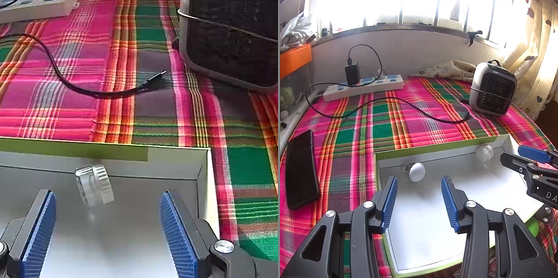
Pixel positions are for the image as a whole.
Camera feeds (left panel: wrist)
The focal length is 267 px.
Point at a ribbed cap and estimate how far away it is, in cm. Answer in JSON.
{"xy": [94, 185], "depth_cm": 15.0}
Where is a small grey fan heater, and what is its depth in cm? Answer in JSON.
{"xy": [241, 16], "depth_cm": 18.2}
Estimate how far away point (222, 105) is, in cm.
21.8
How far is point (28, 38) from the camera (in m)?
0.333
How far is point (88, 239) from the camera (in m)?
0.152
